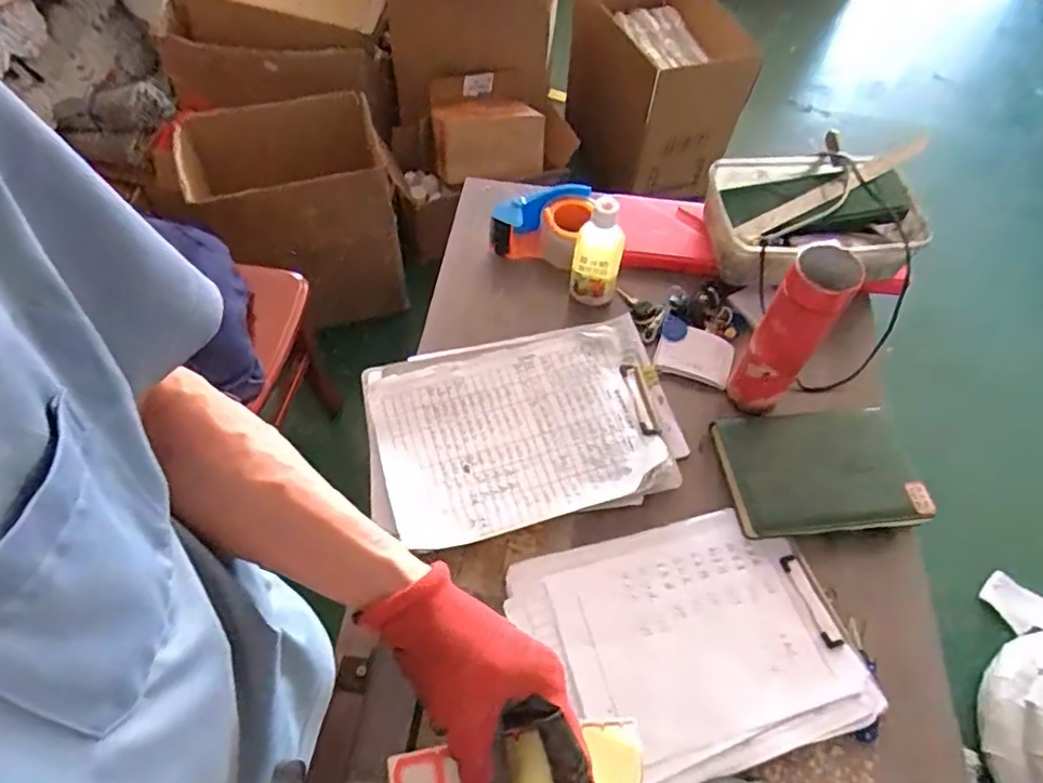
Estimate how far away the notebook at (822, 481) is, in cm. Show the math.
Endpoints: (732, 499), (923, 481)
Real size ≈ 21.2 cm
Apparent size = sqrt((923 - 732)^2 + (499 - 481)^2) = 192 px
Focal length ≈ 630 px
Depth = focal length * real size / apparent size = 630 * 21.2 / 192 = 69.6 cm
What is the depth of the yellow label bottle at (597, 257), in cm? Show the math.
Endpoints: (610, 195), (588, 306)
Real size ≈ 14.2 cm
Apparent size = sqrt((610 - 588)^2 + (306 - 195)^2) = 113 px
Depth = focal length * real size / apparent size = 630 * 14.2 / 113 = 79.2 cm
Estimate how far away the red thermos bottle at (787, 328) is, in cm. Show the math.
Endpoints: (846, 248), (734, 405)
Real size ≈ 20.6 cm
Apparent size = sqrt((846 - 734)^2 + (405 - 248)^2) = 193 px
Depth = focal length * real size / apparent size = 630 * 20.6 / 193 = 67.2 cm
